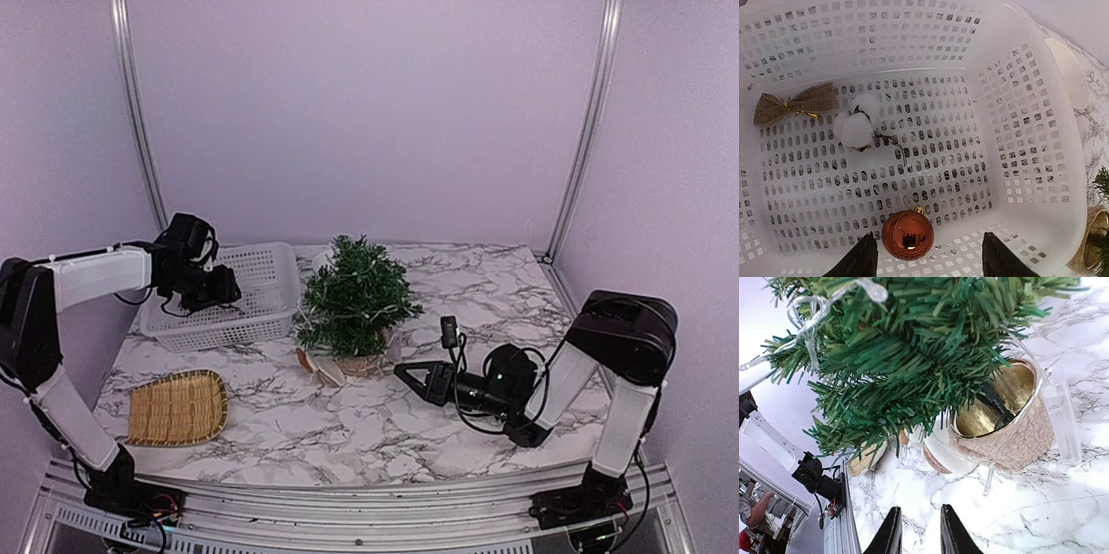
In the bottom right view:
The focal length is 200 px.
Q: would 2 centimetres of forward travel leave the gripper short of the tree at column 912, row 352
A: yes
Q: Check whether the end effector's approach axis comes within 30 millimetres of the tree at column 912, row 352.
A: no
